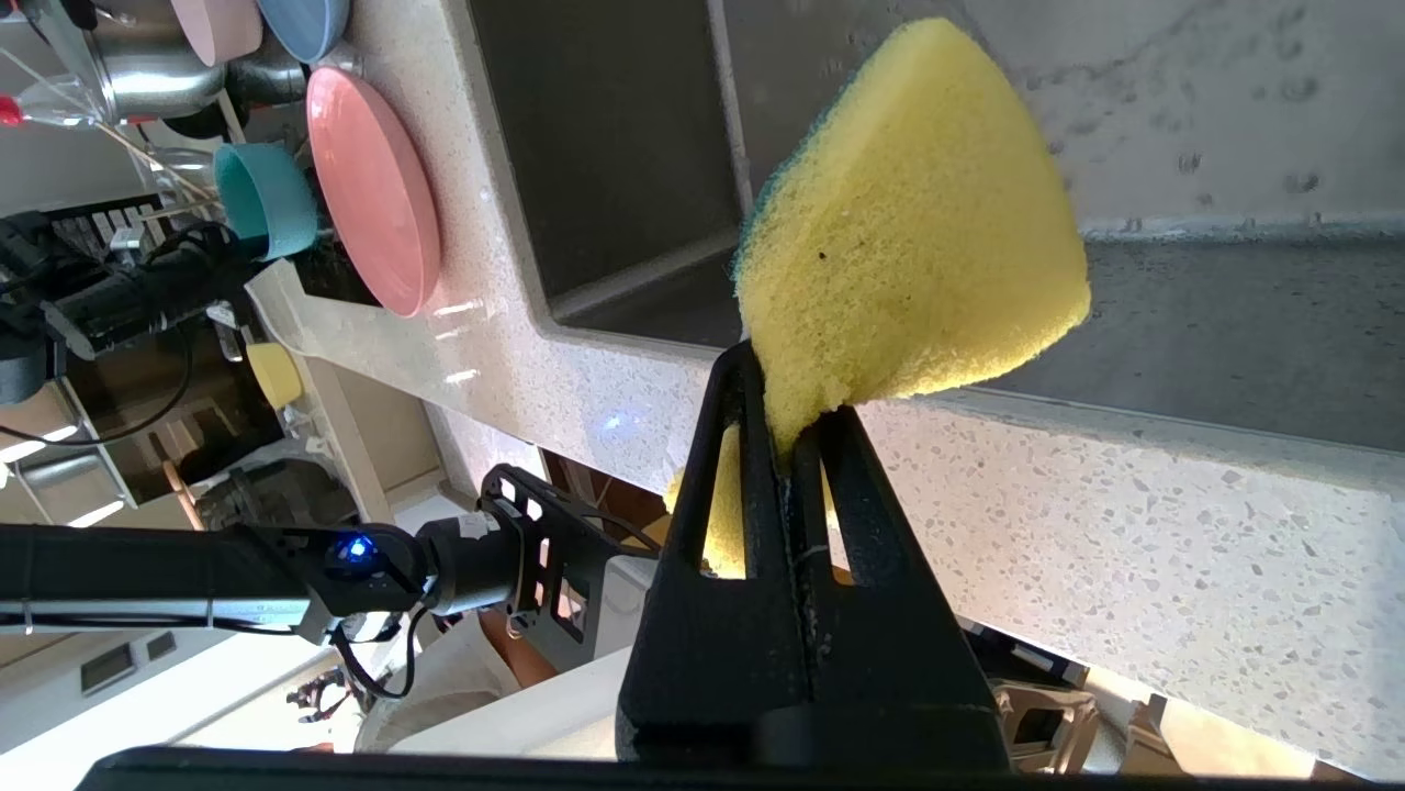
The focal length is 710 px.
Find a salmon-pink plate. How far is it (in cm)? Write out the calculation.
Location: (373, 179)
Endpoints: (335, 69), (417, 311)
Apparent span = √((417 - 335)² + (311 - 69)²) = 256 px
True span ≈ 19.3 cm
Depth = focal length × true span / apparent span = 710 × 19.3 / 256 = 53.5 cm
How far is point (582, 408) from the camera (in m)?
0.498
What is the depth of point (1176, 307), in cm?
30.6
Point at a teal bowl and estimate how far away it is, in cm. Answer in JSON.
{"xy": [266, 193], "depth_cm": 66.8}
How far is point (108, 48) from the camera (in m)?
0.706
